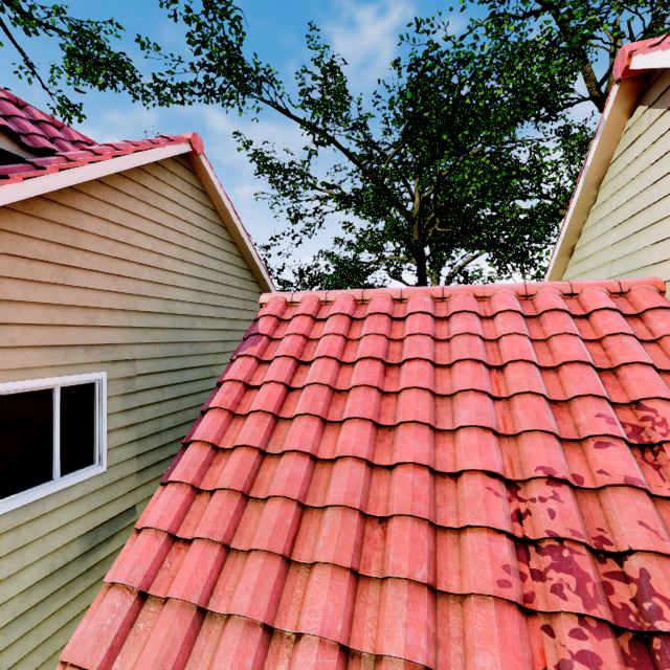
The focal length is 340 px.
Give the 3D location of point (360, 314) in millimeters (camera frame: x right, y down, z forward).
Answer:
(364, -289, 4750)

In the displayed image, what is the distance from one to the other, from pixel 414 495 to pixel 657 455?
1.97m

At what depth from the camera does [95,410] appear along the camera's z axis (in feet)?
15.2

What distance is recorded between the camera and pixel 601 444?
2.77 meters

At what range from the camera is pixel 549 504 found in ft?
8.30

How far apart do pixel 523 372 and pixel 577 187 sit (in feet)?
14.1

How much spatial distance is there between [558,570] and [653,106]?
17.7ft

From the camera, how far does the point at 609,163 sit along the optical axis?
17.0ft

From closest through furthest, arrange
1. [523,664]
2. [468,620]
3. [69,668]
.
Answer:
[523,664] → [468,620] → [69,668]

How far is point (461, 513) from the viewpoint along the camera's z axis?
2.63 meters

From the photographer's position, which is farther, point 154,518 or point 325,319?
point 325,319

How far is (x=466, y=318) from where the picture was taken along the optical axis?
4.15 meters

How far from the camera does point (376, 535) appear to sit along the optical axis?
8.80 ft

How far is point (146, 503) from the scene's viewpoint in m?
5.40

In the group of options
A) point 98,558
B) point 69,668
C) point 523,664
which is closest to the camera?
point 523,664

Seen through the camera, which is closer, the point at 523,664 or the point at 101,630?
the point at 523,664

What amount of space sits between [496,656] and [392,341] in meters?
2.90

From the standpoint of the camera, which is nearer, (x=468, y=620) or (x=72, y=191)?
(x=468, y=620)

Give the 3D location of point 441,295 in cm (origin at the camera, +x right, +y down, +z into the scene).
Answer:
(147, -54, 464)

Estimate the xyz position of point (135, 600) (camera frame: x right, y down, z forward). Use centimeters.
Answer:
(-157, 208, 263)

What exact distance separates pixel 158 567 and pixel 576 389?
4025 mm

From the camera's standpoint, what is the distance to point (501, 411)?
10.6ft

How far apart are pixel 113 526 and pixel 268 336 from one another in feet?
11.7
